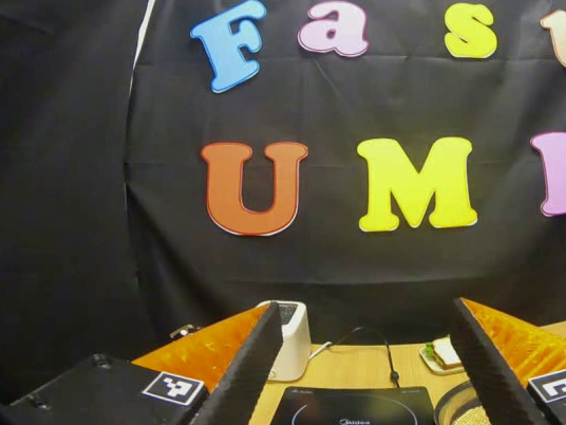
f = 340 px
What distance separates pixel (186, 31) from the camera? 1.033 metres
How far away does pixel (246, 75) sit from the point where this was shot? 0.996 metres
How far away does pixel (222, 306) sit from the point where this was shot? 0.995 metres
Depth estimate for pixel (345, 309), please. 0.944 metres
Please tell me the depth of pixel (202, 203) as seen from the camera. 1.003 metres
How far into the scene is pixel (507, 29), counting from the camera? 0.810 metres
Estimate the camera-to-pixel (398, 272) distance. 0.912 metres
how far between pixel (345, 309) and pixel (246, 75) 0.864 metres
